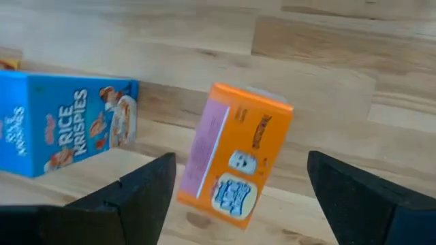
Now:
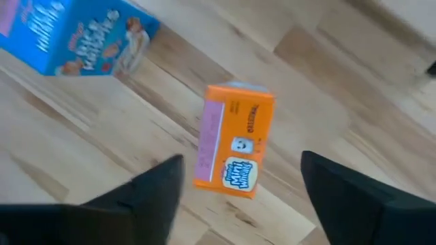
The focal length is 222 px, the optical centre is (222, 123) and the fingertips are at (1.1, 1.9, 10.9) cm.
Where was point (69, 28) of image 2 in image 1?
[38, 124]
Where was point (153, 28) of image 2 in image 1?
[133, 89]
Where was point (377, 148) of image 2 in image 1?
[425, 96]
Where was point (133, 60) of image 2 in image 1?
[127, 127]
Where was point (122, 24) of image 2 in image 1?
[97, 99]
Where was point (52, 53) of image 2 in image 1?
[31, 154]
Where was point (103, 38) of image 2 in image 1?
[81, 119]
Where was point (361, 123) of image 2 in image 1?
[389, 78]
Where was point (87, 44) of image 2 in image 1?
[66, 131]
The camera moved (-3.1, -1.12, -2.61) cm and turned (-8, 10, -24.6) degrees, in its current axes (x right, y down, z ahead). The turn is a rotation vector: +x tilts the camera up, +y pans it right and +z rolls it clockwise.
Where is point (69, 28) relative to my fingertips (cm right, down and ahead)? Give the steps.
Match in image 1: (38, 124)
Lens distortion: small
With the camera's turn undone = (38, 124) rotated by (8, -10, 24.6) degrees = (-19, -13)
Shift in x = -19 - 69 = -88 px
Pixels from centre = -19 - 222 = -241 px
Depth = (focal length × move right - pixels from centre × move ahead) / shift = (222 × (-3.1) - (-241) × (-2.61)) / (-88) = (-688.2 - 629.01) / (-88) = -1317.21 / (-88) = 15.0 cm
Right of the camera ≈ -10.5 cm
Down from the camera ≈ -6.5 cm
Offset = (right, down, depth) - fingertips = (-10.5, -6.5, 15.0) - (1.1, 1.9, 10.9) = (-11.6, -8.4, 4.1) cm
Between the fingers? no
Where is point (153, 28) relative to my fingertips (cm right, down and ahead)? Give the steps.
Match in image 1: (133, 89)
Lens distortion: small
With the camera's turn undone = (133, 89) rotated by (8, -10, 24.6) degrees = (113, 5)
Shift in x = 113 - 153 = -40 px
Pixels from centre = 113 - 222 = -109 px
Depth = (focal length × move right - pixels from centre × move ahead) / shift = (222 × (-3.1) - (-109) × (-2.61)) / (-40) = (-688.2 - 284.49) / (-40) = -972.69 / (-40) = 24.3 cm
Right of the camera = (x - centre x) × depth / focal length = (153 - 222) × 24.3 / 222 = -7.6 cm
Down from the camera = (y - centre y) × depth / focal length = (28 - 123) × 24.3 / 222 = -10.4 cm
Offset = (right, down, depth) - fingertips = (-7.6, -10.4, 24.3) - (1.1, 1.9, 10.9) = (-8.7, -12.3, 13.4) cm
Between the fingers? no
